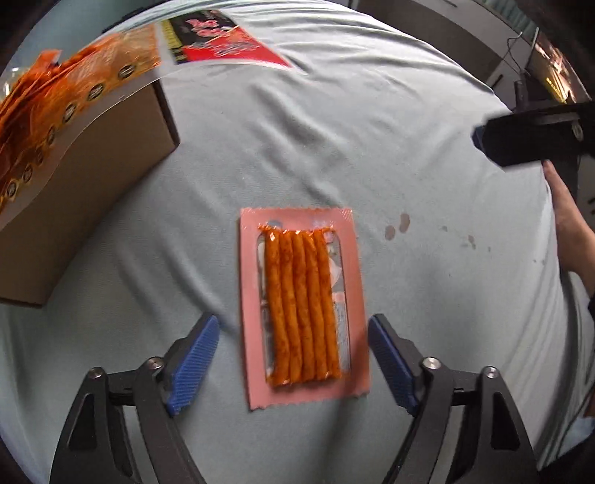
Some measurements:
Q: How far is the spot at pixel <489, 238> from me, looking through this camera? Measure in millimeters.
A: 140mm
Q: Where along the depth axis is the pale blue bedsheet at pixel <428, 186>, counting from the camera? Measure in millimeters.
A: 146mm
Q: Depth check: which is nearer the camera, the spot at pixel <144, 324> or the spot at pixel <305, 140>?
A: the spot at pixel <144, 324>
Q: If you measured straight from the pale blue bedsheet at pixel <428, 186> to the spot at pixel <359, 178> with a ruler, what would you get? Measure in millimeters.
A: 57mm
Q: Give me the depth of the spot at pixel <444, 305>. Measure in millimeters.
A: 123mm
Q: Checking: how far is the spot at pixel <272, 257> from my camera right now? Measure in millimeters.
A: 124mm
